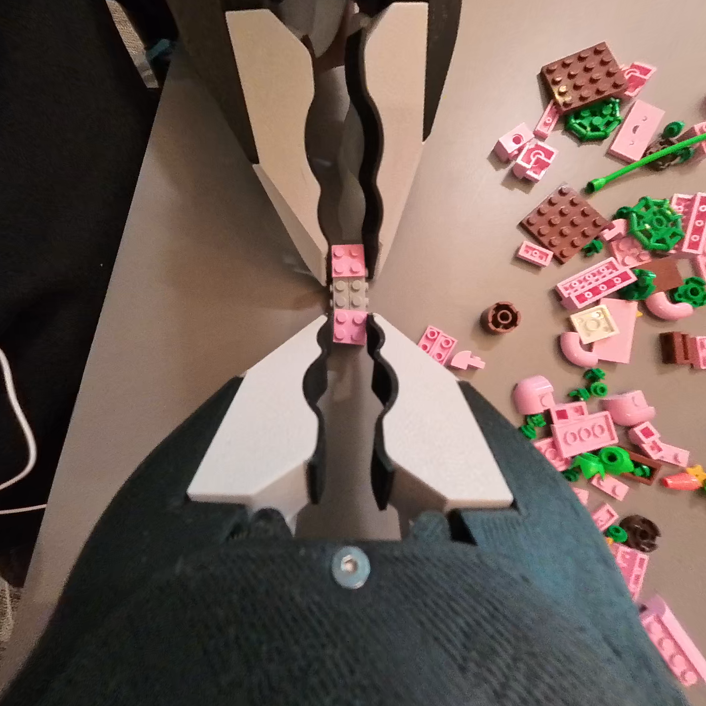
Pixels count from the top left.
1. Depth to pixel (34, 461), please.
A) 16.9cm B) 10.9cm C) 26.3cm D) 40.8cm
A)
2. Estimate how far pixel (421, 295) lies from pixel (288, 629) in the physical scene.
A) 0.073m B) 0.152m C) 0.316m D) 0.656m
B)
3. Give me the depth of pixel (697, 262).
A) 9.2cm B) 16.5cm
B)
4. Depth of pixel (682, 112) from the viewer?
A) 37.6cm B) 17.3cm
B)
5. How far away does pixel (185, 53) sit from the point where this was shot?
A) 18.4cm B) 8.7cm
A)
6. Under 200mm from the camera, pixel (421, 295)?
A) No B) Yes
B)
